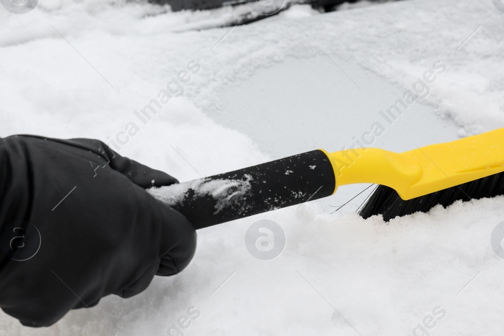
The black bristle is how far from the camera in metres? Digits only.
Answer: 0.597
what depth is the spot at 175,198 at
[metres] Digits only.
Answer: 0.533
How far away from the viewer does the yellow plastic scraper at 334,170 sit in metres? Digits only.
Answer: 0.545
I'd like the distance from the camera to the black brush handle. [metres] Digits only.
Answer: 0.536
